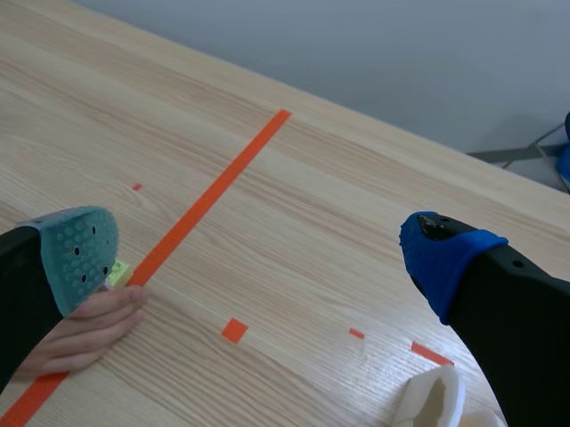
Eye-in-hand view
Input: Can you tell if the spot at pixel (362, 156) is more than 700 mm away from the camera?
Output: nope
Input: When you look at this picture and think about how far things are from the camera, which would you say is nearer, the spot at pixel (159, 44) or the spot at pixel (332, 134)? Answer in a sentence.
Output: Of the spot at pixel (159, 44) and the spot at pixel (332, 134), nearest the camera position is the spot at pixel (332, 134).
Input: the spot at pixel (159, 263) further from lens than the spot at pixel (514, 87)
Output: nope
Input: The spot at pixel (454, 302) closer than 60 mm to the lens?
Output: nope
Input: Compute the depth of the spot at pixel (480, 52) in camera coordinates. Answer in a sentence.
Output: In this image, the depth of the spot at pixel (480, 52) is roughly 1083 mm.
